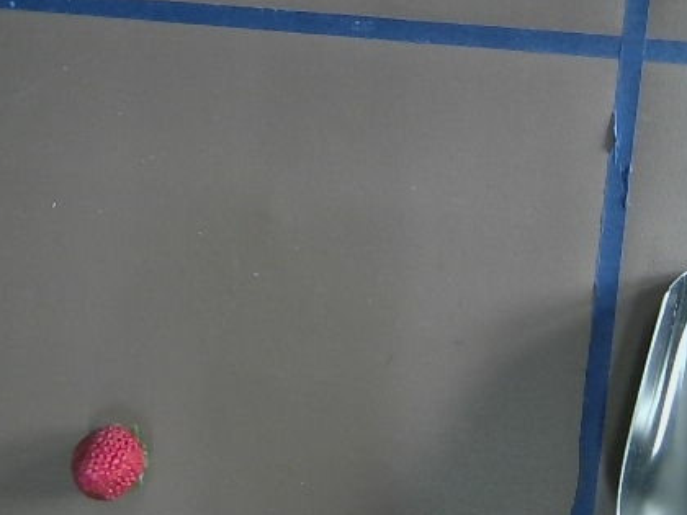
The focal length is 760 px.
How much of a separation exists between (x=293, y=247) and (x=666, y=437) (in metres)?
0.180

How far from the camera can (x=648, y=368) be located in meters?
0.317

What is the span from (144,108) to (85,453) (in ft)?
0.512

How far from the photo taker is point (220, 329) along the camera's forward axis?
35.3cm

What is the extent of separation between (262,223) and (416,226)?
0.070 metres

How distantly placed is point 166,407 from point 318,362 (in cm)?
7.5

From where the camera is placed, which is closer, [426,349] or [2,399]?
[426,349]

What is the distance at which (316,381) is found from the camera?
0.348 m

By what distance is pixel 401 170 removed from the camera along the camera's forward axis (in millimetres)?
339

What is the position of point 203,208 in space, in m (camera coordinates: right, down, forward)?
(-0.065, -0.023, 0.351)

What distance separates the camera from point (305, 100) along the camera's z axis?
34.3 centimetres

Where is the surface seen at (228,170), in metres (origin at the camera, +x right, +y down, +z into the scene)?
(-0.053, -0.040, 0.349)

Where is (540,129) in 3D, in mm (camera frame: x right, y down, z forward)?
(87, -57, 331)

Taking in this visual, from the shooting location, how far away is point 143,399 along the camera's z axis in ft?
1.177

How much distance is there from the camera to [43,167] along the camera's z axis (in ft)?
1.179

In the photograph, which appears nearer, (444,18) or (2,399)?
(444,18)

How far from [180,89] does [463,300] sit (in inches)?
6.38

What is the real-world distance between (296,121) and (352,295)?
83 millimetres

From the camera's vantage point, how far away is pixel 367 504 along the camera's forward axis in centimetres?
34.8

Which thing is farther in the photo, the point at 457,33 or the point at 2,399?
the point at 2,399

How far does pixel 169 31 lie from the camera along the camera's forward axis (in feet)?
1.145
